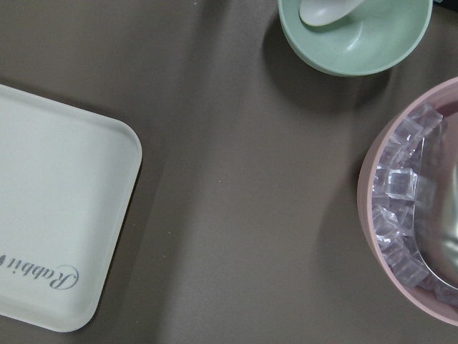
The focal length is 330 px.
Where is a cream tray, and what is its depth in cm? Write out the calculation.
Pixel: (50, 215)
Edges: (12, 317), (75, 108)
Apparent size = √((75 − 12)² + (317 − 108)²) = 218 px
True size ≈ 22.7 cm
Distance = focal length × true size / apparent size = 330 × 22.7 / 218 = 34.4 cm
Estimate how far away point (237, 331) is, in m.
0.348
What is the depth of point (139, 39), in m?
0.343
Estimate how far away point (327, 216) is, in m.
0.347
